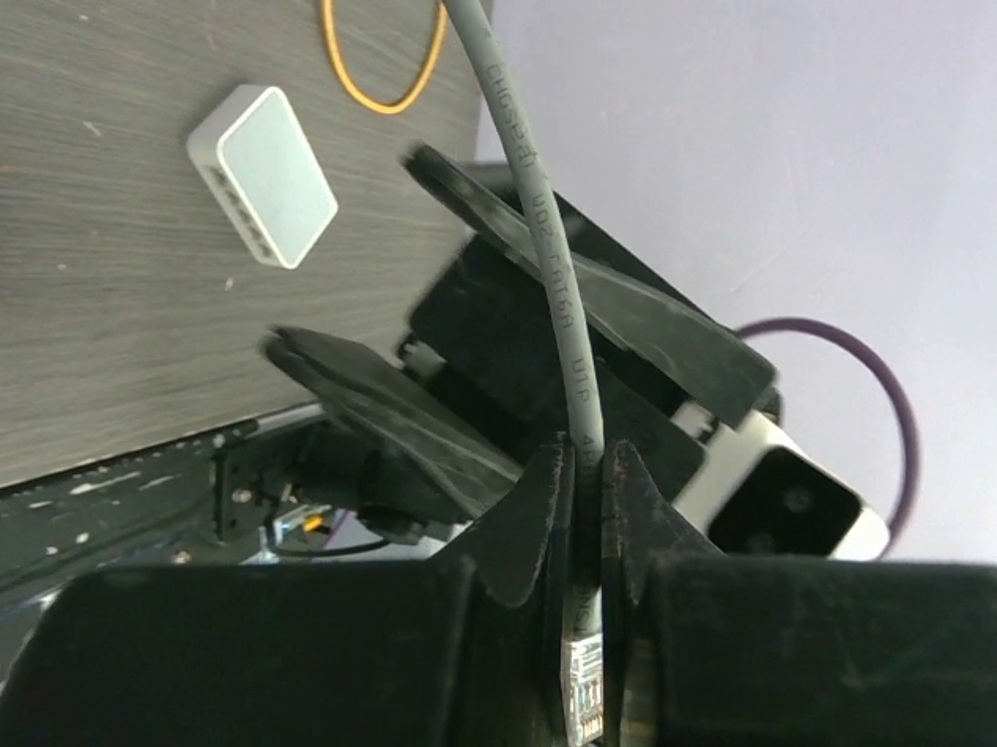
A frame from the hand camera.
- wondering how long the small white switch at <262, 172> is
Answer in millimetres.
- 104 millimetres
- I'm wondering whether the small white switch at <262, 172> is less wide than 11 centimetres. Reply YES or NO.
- YES
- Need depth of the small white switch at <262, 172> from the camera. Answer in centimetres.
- 42.2 centimetres
